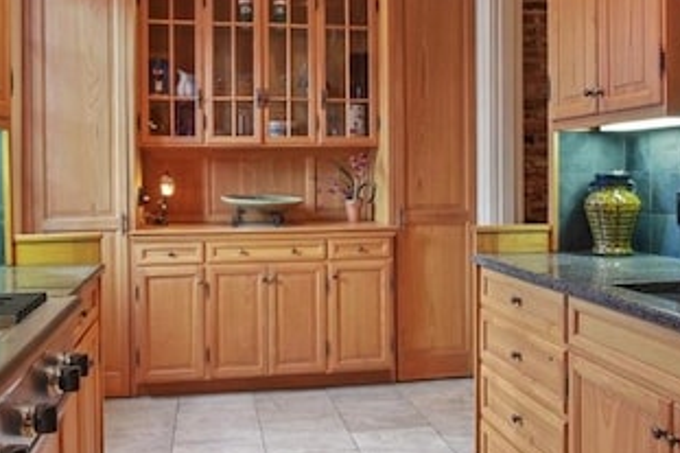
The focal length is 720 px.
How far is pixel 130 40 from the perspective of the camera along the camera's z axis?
3681mm

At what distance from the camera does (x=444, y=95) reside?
402 centimetres

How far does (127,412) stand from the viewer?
3637 millimetres

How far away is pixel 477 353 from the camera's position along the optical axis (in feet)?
9.04

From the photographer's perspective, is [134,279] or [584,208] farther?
[134,279]

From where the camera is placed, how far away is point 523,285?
234cm

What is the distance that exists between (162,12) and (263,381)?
2.13 m

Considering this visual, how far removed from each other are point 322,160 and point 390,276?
87 centimetres

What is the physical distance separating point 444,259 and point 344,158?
34.8 inches

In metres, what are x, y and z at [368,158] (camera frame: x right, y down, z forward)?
(0.17, -0.42, 4.35)

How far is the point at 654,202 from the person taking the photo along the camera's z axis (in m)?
2.65

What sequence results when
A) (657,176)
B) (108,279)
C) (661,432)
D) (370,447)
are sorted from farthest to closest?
(108,279)
(370,447)
(657,176)
(661,432)

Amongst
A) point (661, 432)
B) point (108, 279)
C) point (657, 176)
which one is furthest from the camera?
point (108, 279)

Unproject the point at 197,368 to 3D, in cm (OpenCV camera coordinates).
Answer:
(-76, 75, 386)

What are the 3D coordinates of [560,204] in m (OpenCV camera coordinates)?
(0.85, -0.09, 2.77)

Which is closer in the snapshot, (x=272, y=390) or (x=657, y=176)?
(x=657, y=176)

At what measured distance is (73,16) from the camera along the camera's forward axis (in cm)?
363

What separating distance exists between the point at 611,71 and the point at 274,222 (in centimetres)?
229

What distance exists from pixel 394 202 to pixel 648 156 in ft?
5.15

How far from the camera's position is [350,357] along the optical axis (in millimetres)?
4004

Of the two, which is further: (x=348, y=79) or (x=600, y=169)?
(x=348, y=79)

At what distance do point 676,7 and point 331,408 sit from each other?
2.48 meters

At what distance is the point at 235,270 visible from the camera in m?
3.85
